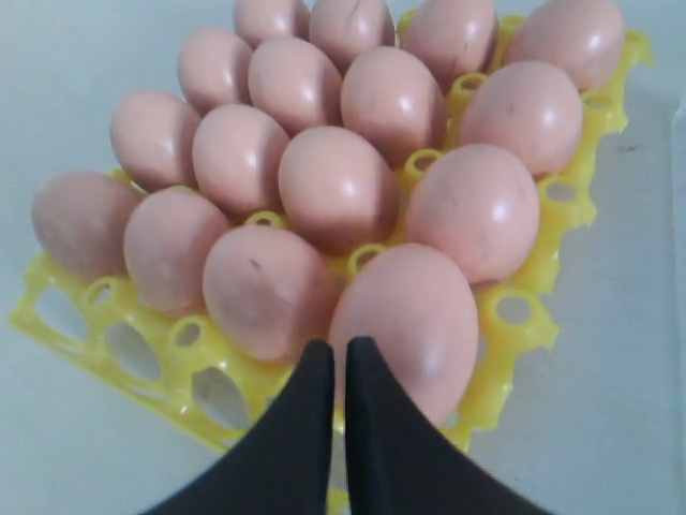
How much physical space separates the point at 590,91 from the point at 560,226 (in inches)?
2.53

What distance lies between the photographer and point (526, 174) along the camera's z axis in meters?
0.16

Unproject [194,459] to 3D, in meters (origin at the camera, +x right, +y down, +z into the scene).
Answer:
(-0.056, 0.084, 0.201)

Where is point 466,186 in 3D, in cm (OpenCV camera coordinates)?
(3.7, -1.5, 15.7)

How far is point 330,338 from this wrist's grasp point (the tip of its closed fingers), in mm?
28

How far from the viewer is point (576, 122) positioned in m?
0.18

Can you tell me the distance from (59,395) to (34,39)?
377 millimetres

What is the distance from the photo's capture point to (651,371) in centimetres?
18.3

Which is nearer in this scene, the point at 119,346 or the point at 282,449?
the point at 282,449

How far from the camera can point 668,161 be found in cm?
23.7

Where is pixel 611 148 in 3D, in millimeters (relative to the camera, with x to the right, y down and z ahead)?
(126, -41, 250)

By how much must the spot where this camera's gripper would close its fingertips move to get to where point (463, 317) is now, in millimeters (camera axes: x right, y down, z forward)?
(33, -11, 20)

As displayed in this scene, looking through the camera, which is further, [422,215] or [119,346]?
[119,346]

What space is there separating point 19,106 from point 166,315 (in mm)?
314

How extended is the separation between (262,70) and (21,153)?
0.784 ft

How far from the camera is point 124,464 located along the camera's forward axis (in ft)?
0.68

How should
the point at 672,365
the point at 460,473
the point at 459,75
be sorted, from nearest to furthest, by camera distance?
the point at 460,473 → the point at 672,365 → the point at 459,75

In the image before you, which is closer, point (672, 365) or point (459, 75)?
point (672, 365)

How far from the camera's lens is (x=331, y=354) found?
0.11m

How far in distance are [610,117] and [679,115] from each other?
83mm

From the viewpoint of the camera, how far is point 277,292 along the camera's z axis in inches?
6.31

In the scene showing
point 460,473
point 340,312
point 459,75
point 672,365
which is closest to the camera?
point 460,473

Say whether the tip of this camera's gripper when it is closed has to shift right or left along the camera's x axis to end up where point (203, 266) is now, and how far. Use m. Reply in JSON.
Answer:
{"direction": "left", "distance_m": 0.048}

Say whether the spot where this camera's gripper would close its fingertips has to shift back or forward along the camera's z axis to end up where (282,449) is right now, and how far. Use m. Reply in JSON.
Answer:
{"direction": "back", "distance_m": 0.045}

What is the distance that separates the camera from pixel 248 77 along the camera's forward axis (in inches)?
9.17

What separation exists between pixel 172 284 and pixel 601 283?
162mm

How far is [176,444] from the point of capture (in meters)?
0.21
